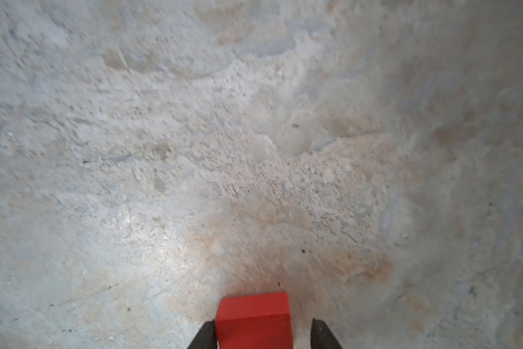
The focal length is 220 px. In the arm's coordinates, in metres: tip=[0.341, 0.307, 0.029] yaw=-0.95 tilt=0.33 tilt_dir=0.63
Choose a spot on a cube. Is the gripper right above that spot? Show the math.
Cube: at (254, 337)
Spot straight below the gripper: (260, 335)
Gap right in the image ≈ -0.002 m
Gap up in the image ≈ 0.003 m
Image right, in the arm's axes = (cos(yaw), sin(yaw)) = (cos(-0.95), sin(-0.95)) = (0.582, -0.813)
Image up, in the arm's axes = (-sin(yaw), cos(yaw)) = (0.813, 0.582)
Move = gap right × image right + gap up × image up = -0.002 × (0.582, -0.813) + 0.003 × (0.813, 0.582) = (0.001, 0.003) m
Goal = tip + move = (0.341, 0.307) + (0.001, 0.003) = (0.342, 0.310) m
Length of the move = √(0.001² + 0.003²) = 0.003 m
Lined up (within 0.02 m)? 0.003 < 0.02, so yes
